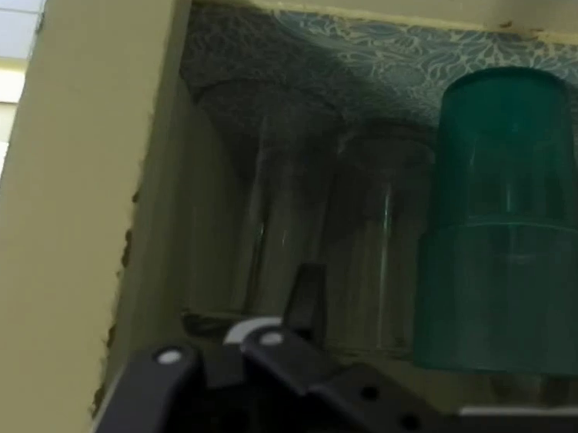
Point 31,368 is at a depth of 0.188m.
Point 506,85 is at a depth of 0.258m.
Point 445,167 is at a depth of 0.267m.
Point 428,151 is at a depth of 0.330m.
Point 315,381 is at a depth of 0.095m.
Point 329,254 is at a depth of 0.339m.
